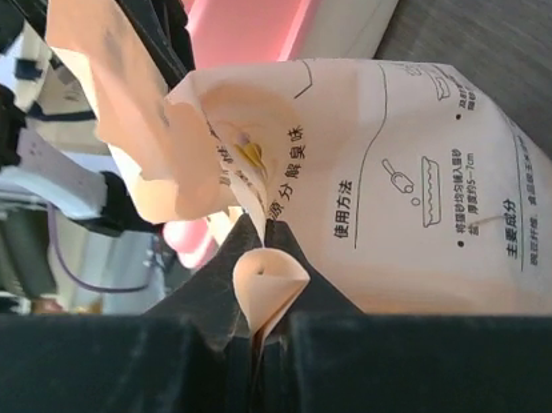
- How far off is the spot at pixel [91, 181] from whoever took this picture?
A: 252.8 cm
B: 73.6 cm
C: 167.6 cm
D: 111.1 cm
- B: 73.6 cm
- Between the spot at pixel [475, 69] and the spot at pixel [324, 179], which is at greater depth?
A: the spot at pixel [475, 69]
B: the spot at pixel [324, 179]
- A: the spot at pixel [475, 69]
- Let me know the depth of the spot at pixel [335, 48].
A: 18.6 cm
B: 35.4 cm
- B: 35.4 cm
- How far is the spot at pixel [300, 104] from where the picture was taken?
A: 16.8 cm
B: 31.4 cm
- A: 16.8 cm
- What is the depth value of the spot at pixel [279, 197]?
A: 35.7 cm
B: 16.4 cm
- B: 16.4 cm
- Could you estimate how far the spot at pixel [530, 251] is from the camera?
A: 34.4 cm
B: 16.9 cm
- B: 16.9 cm
- How far is the spot at pixel [91, 181] away from the spot at pixel [530, 251]?
A: 66.4 cm
B: 20.1 cm
C: 36.6 cm
D: 120.6 cm
- A: 66.4 cm
